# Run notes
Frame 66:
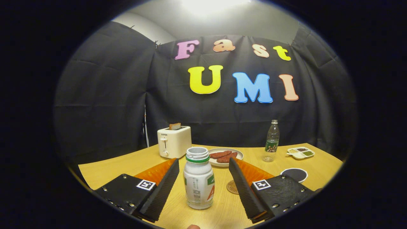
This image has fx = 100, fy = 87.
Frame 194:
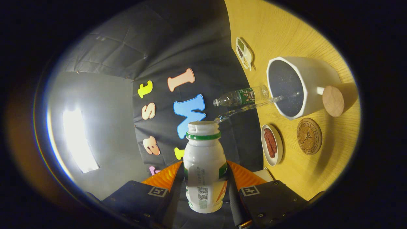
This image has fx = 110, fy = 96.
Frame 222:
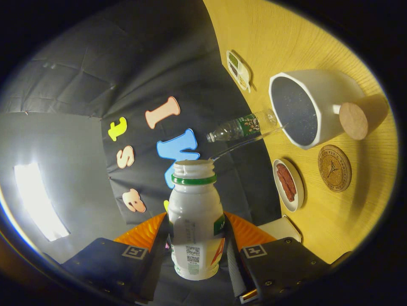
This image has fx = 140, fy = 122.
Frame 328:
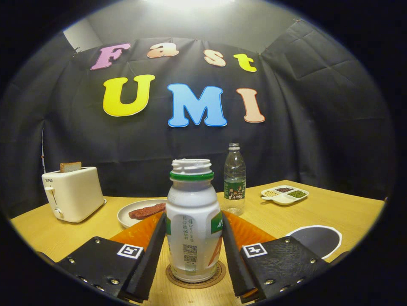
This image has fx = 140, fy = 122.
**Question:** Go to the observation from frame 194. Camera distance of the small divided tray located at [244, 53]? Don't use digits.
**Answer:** Four hundred forty-two millimetres

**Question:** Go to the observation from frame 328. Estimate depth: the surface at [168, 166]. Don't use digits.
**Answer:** Six hundred seventy millimetres

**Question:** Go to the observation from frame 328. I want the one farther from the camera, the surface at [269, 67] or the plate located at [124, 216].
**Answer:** The surface at [269, 67]

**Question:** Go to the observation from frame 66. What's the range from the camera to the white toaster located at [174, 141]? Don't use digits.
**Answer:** Four hundred fifty-five millimetres

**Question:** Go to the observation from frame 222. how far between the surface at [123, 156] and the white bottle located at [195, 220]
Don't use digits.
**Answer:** One thousand eighty-six millimetres

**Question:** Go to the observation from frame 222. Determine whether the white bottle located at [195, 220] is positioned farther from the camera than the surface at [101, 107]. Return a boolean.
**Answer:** False

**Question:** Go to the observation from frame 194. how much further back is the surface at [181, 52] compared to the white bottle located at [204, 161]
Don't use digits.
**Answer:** Six hundred sixty-nine millimetres

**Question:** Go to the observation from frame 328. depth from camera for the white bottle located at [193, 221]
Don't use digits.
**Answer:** Ninety-five millimetres

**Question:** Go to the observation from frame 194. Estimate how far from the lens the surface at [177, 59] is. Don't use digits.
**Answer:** Eight hundred thirteen millimetres

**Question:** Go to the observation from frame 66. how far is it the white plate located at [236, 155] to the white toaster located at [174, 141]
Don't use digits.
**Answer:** Three hundred twenty-six millimetres

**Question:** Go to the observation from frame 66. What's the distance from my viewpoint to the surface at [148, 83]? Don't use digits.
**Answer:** Nine hundred twenty-seven millimetres

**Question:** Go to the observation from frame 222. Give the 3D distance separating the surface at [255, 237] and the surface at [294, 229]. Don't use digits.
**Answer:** Four hundred forty-five millimetres

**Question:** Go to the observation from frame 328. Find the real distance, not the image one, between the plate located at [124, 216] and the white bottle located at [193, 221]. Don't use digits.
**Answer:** Three hundred two millimetres

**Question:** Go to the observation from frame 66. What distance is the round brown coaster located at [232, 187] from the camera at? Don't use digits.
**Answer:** Two hundred forty-one millimetres

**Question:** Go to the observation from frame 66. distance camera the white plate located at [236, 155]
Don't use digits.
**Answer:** Four hundred ninety-eight millimetres

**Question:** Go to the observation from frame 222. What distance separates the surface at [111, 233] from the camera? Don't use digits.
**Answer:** One thousand twenty-three millimetres

